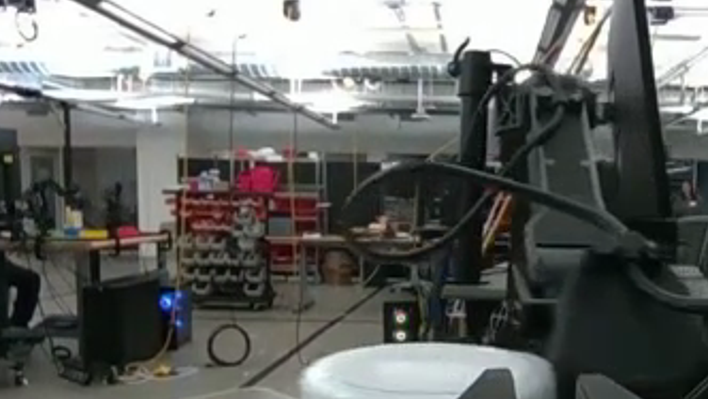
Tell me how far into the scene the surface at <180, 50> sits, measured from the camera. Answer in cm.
about 458.0 cm
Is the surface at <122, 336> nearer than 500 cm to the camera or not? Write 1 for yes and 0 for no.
1
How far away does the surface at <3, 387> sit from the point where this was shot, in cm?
about 304.0 cm
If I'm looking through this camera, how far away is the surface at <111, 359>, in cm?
about 328.3 cm
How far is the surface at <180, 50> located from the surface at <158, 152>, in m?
about 0.638 m
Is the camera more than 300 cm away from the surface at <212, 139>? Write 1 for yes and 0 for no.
1
